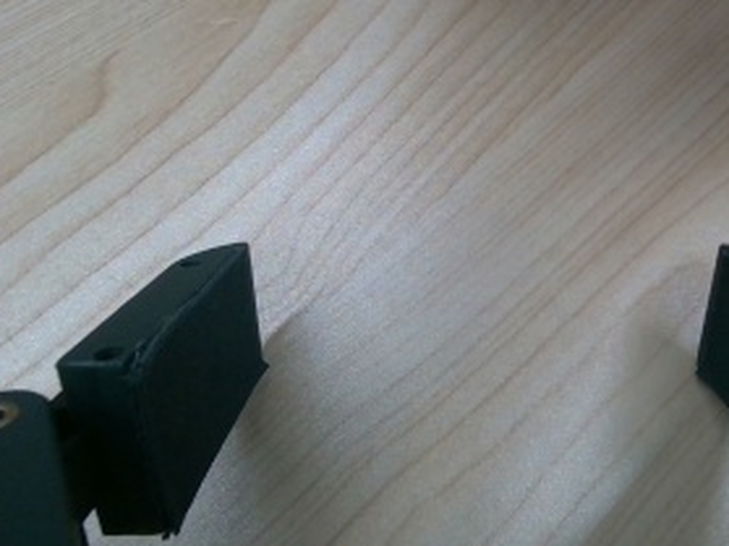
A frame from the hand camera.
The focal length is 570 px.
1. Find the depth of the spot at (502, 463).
3.6 inches
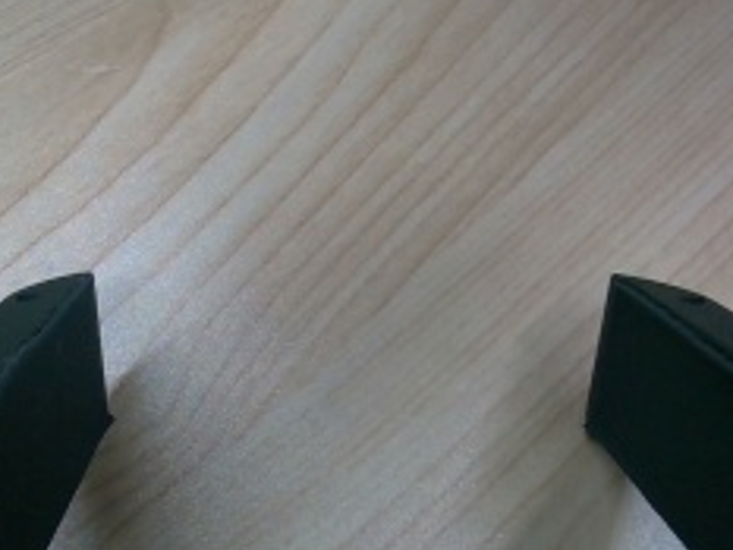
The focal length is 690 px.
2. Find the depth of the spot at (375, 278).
4.5 inches
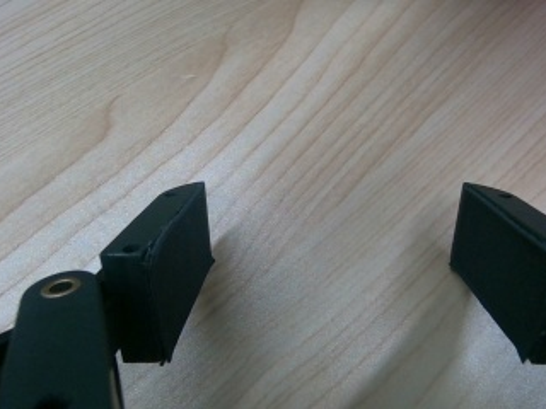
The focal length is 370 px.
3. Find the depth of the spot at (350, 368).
3.6 inches
